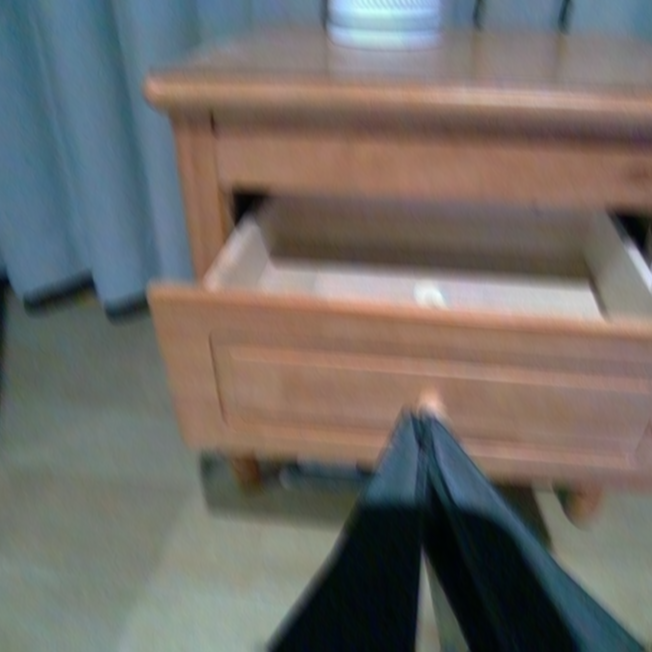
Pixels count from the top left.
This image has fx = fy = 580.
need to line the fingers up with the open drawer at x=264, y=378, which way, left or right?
Left

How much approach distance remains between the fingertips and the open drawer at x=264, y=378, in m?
0.241m

